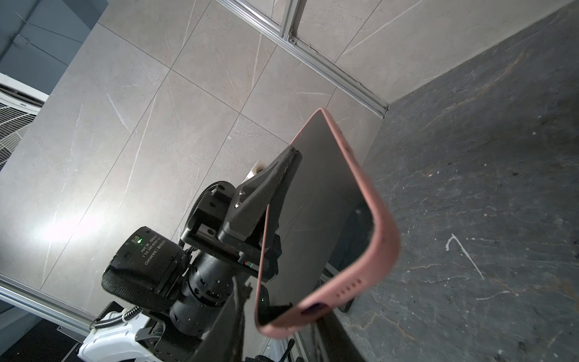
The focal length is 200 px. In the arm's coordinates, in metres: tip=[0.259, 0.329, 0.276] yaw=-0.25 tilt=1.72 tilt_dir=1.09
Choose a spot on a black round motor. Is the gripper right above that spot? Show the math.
Black round motor: at (150, 250)
Going straight down, the gripper lands at: (274, 297)
Offset right in the image: about -0.090 m
Offset up in the image: about 0.099 m
Image right, in the arm's axes = (cos(yaw), sin(yaw)) = (cos(-0.25), sin(-0.25)) = (0.969, -0.247)
Image up, in the arm's axes = (-sin(yaw), cos(yaw)) = (0.247, 0.969)
Move = offset right * image right + offset up * image up = -0.090 * (0.969, -0.247) + 0.099 * (0.247, 0.969) = (-0.063, 0.118) m
New position = tip + move = (0.259, 0.329) + (-0.063, 0.118) = (0.196, 0.447) m
Length of the move = sqrt((-0.063)^2 + 0.118^2) = 0.134 m
Lined up (within 0.02 m)? 0.134 >= 0.02, so no
